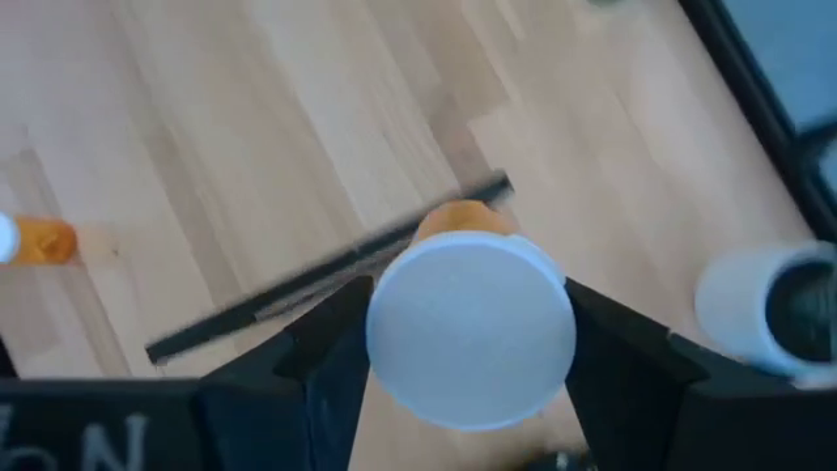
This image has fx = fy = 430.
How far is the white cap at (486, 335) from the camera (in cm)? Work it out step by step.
Real size ≈ 4.4 cm
Edges: (392, 263), (558, 390)
Size in the image = √((558 - 392)² + (390 - 263)²) = 209 px
Distance = focal length · real size / size in the image = 430 · 4.4 / 209 = 9.1 cm
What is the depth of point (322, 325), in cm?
8.1
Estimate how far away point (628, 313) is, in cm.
8.5
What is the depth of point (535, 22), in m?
0.42
